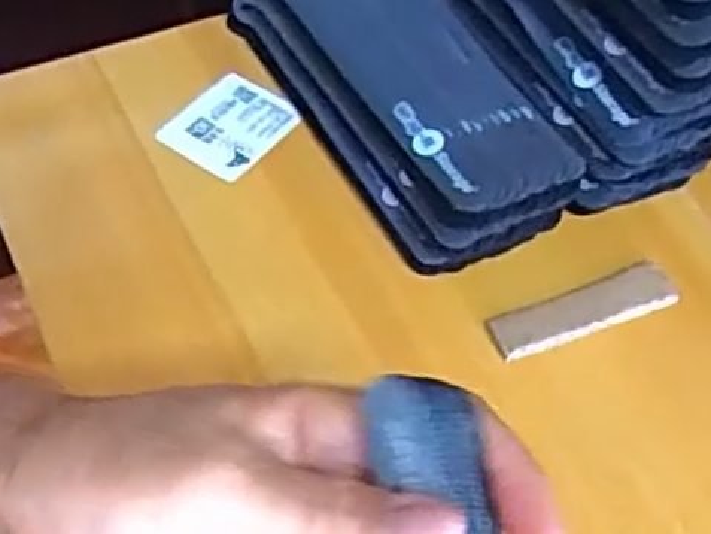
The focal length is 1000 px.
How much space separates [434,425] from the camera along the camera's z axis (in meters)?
0.226

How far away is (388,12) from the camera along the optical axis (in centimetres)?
47.2

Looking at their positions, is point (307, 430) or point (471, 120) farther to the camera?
point (471, 120)

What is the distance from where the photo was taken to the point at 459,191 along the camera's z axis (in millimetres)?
410

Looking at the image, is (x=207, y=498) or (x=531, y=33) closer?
(x=207, y=498)

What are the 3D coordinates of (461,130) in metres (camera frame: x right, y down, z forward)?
(0.045, -0.059, 0.429)

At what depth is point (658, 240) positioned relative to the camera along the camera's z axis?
462mm

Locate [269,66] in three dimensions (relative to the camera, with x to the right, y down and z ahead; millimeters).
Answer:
(-44, -103, 511)

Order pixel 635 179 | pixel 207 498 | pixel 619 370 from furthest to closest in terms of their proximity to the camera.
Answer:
1. pixel 635 179
2. pixel 619 370
3. pixel 207 498

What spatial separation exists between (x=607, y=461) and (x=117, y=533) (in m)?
0.215

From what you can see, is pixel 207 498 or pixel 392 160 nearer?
pixel 207 498

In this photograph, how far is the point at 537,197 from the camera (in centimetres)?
42.1

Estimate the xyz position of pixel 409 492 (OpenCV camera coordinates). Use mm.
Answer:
(12, 51, 226)

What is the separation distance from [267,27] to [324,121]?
6.4cm

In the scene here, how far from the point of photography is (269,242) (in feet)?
1.454

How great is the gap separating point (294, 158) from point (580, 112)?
5.30 inches

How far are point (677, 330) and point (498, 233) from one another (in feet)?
0.286

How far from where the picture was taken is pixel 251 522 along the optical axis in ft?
0.748

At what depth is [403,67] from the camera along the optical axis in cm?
44.5

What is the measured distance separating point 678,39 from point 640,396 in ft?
0.472

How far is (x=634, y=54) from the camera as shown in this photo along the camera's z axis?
0.426m

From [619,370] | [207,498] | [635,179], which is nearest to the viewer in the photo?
[207,498]
